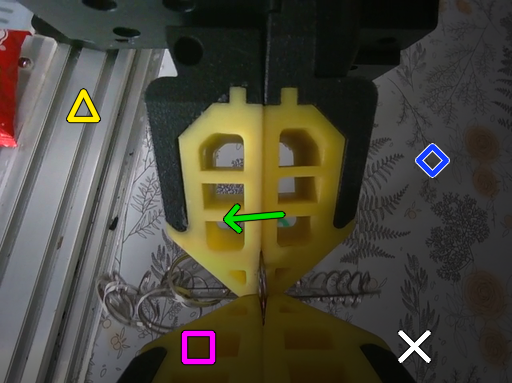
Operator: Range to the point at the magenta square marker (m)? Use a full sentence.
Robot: The point at the magenta square marker has a depth from the camera of 0.068 metres.
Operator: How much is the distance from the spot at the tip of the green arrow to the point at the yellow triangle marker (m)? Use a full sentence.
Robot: The estimated distance from the point at the yellow triangle marker to the spot at the tip of the green arrow is 0.233 metres.
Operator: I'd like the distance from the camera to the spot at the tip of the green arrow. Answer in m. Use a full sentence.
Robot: In camera coordinates, the spot at the tip of the green arrow has a depth of 0.083 metres.
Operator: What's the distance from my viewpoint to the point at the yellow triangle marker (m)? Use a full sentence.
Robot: From the viewpoint of this photo, the point at the yellow triangle marker is 0.256 metres away.
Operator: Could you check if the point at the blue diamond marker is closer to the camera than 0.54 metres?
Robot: yes
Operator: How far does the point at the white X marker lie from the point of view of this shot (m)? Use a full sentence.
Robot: The distance from the camera to the point at the white X marker is 0.246 metres.
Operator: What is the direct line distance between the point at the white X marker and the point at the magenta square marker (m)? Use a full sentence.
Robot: The distance of the point at the white X marker from the point at the magenta square marker is about 0.242 metres.
